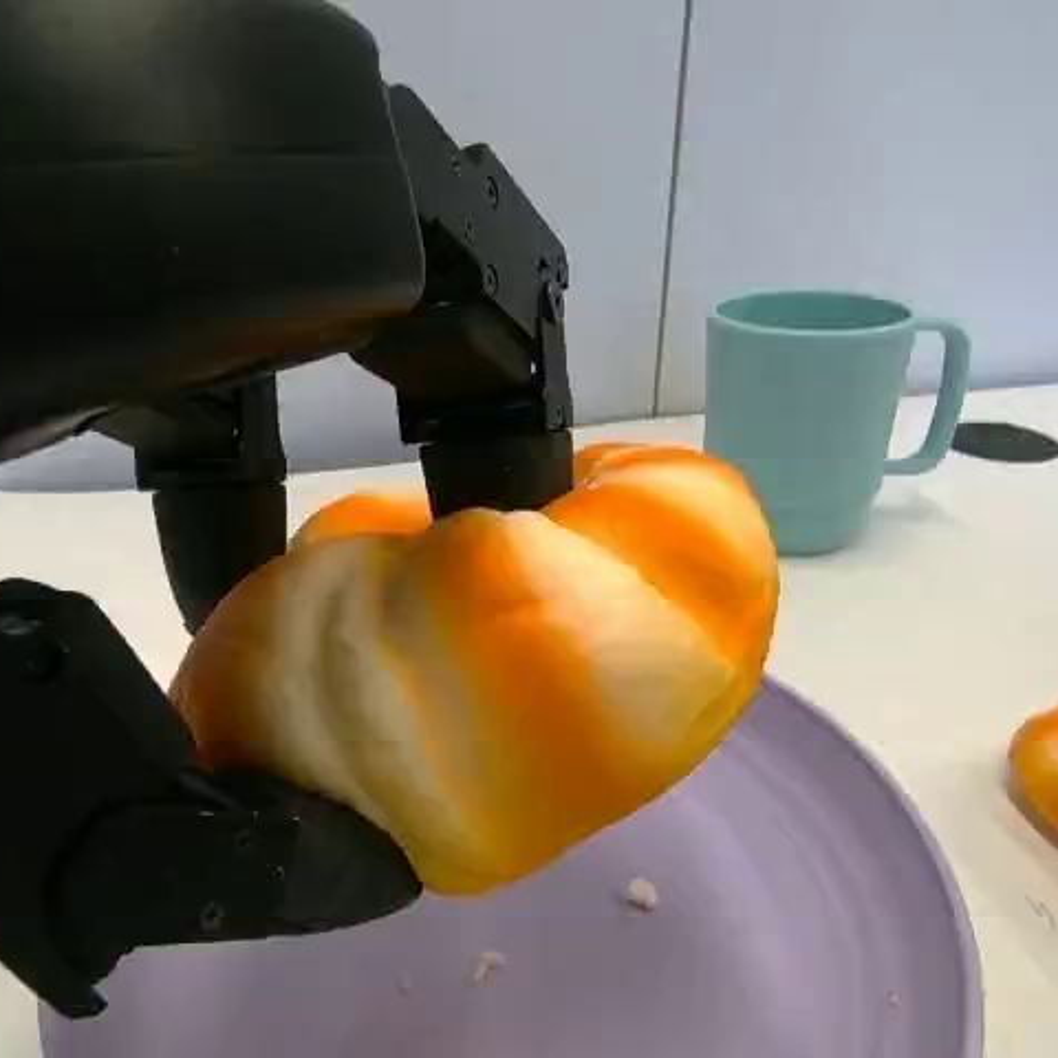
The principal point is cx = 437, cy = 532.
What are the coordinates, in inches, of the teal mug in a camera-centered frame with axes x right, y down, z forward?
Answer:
(5.3, -2.4, 12.4)
